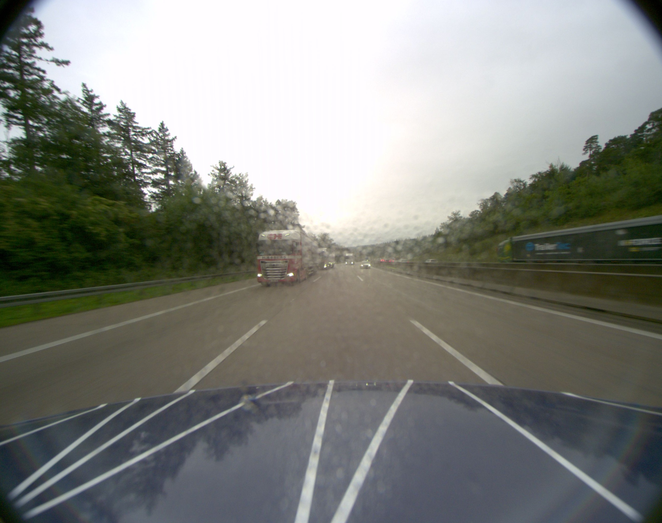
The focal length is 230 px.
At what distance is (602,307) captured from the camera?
6131mm

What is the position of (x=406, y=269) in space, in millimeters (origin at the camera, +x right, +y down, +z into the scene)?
(7945, 599, 24911)

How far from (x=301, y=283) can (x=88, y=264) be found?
12.7 m

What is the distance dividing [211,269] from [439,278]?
2135 centimetres

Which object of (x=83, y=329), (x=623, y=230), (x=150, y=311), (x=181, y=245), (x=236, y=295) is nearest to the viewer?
(x=83, y=329)

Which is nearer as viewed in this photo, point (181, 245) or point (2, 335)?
point (2, 335)

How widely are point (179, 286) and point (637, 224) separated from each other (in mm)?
32128

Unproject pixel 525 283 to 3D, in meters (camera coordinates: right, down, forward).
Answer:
(7.27, 0.73, 8.76)

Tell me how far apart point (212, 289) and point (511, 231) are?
62885 mm

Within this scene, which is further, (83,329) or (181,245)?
(181,245)

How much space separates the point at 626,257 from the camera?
16696 mm

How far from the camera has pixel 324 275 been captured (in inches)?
1050

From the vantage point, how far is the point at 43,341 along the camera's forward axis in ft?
17.6

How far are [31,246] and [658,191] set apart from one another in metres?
56.5

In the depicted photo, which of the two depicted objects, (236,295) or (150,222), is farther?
(150,222)

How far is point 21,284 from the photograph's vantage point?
1024 centimetres

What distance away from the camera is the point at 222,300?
34.9 feet

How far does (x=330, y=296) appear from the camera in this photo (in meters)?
11.0

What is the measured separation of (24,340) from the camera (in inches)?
217

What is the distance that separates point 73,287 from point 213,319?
32.5ft

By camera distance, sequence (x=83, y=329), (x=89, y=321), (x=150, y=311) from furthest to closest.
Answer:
(x=150, y=311)
(x=89, y=321)
(x=83, y=329)

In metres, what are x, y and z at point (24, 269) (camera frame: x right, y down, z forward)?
(-13.46, 0.23, 10.17)

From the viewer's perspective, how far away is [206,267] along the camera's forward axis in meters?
22.9
